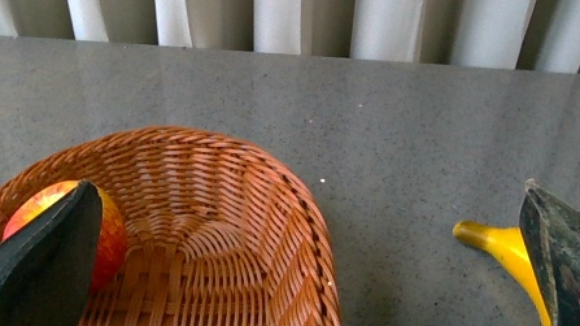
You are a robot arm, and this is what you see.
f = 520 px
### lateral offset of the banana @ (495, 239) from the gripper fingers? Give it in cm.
Right: 16.9cm.

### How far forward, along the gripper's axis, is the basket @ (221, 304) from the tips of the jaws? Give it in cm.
14.3cm.

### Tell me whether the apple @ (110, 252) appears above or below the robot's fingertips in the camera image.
Below.

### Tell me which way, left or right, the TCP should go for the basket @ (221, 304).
Left.

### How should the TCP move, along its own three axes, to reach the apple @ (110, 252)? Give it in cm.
Left: 10.1cm, then down: 17.8cm, then forward: 15.1cm.

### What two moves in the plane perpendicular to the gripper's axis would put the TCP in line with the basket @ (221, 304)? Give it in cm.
Left: 3.3cm, then down: 21.8cm.

